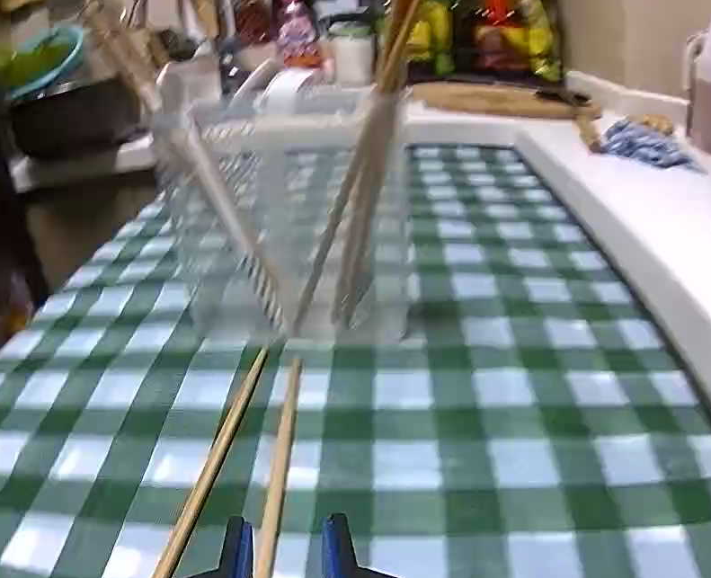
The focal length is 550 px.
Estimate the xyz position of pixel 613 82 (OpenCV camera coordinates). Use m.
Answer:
(0.463, -0.387, 0.866)

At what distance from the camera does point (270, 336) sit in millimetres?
355

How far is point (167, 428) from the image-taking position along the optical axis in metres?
0.281

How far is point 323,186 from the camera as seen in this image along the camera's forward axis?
0.309 metres

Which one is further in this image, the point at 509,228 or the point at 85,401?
the point at 509,228

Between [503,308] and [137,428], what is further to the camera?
[503,308]

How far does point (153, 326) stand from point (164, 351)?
4.0cm

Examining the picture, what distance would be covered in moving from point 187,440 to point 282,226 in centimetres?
13.5

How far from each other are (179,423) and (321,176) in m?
0.158

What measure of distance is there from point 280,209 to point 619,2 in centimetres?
81.2

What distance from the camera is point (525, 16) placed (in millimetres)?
1061

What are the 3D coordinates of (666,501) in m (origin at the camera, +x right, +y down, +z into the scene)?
(0.153, 0.091, 0.220)

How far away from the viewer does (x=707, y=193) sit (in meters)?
0.488

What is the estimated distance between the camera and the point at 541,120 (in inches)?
30.94

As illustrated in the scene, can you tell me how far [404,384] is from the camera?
0.310 meters

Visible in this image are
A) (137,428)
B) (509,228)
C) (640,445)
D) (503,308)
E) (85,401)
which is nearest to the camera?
(640,445)

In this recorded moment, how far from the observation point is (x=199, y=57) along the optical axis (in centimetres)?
114.9

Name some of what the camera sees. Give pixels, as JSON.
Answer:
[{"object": "clear holder", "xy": [294, 217]}]
